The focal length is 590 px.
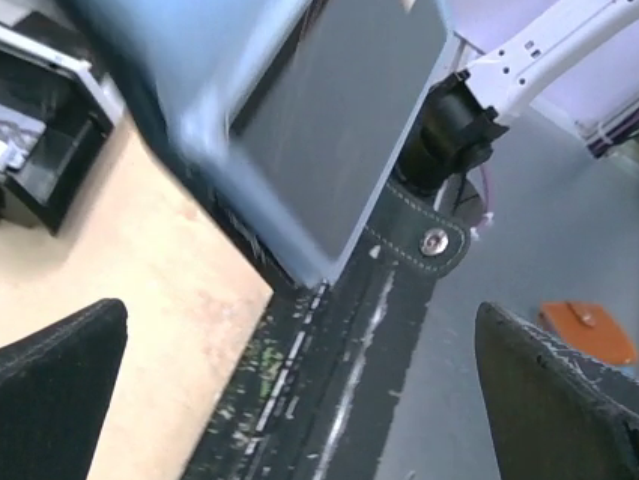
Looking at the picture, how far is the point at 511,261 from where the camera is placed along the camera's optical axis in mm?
693

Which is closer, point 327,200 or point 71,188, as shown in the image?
point 327,200

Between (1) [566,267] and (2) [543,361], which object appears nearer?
(2) [543,361]

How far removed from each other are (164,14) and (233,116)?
0.84 inches

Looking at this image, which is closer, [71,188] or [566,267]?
[71,188]

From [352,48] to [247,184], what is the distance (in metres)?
0.045

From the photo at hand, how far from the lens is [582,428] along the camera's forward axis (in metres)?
0.087

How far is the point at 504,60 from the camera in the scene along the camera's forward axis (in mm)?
535

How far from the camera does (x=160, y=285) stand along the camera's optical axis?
20.13 inches

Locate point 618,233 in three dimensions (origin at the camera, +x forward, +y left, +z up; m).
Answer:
(0.804, -0.418, 0.009)

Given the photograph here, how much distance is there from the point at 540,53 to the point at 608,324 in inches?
13.35

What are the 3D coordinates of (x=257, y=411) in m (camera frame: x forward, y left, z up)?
(0.500, 0.052, -0.144)

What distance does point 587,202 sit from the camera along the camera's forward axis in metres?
0.807

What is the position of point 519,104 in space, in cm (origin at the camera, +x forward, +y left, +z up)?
(54.3, -18.9, 12.8)

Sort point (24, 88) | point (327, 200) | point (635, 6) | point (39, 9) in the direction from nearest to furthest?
point (327, 200) → point (635, 6) → point (24, 88) → point (39, 9)

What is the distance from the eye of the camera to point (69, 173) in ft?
1.564

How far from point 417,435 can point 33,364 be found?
48.7cm

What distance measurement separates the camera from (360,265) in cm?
60.4

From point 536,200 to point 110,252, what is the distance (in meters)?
0.534

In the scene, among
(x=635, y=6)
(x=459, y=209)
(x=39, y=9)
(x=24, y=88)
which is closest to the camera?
(x=635, y=6)

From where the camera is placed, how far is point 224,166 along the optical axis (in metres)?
0.110

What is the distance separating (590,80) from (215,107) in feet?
2.808

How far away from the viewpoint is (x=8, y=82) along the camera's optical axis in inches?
19.73
